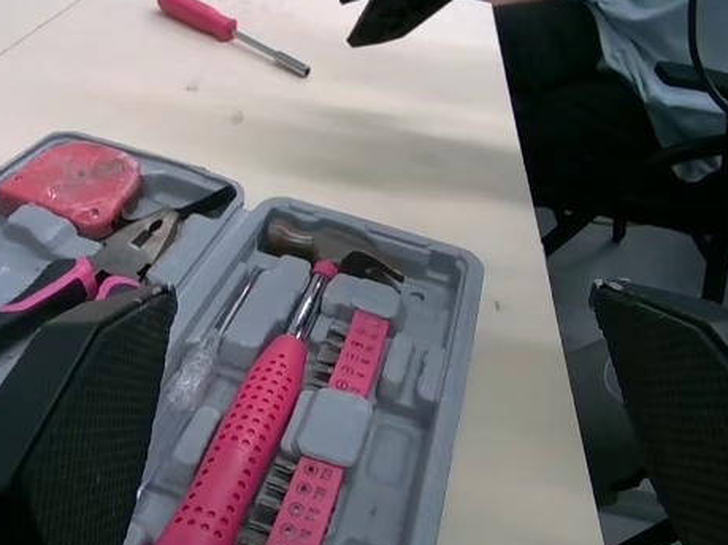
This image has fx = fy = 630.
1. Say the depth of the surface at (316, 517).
0.204 m.
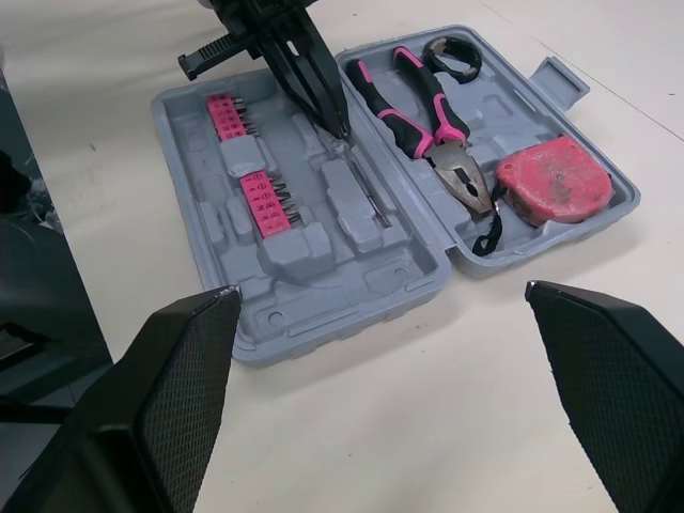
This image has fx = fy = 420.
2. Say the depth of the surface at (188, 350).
0.070 m.
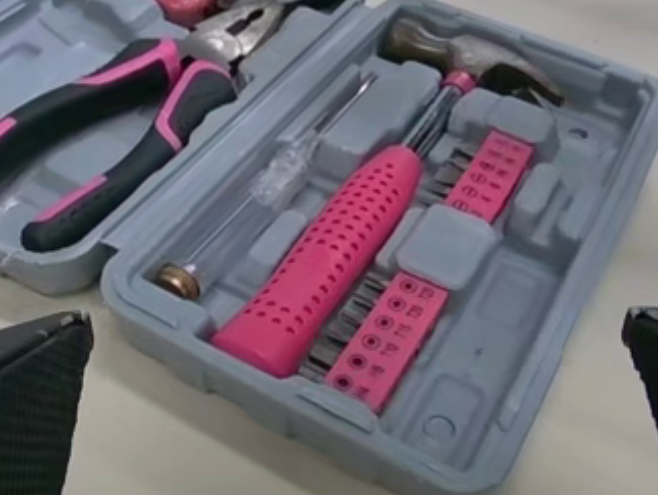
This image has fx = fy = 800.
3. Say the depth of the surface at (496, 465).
0.185 m.
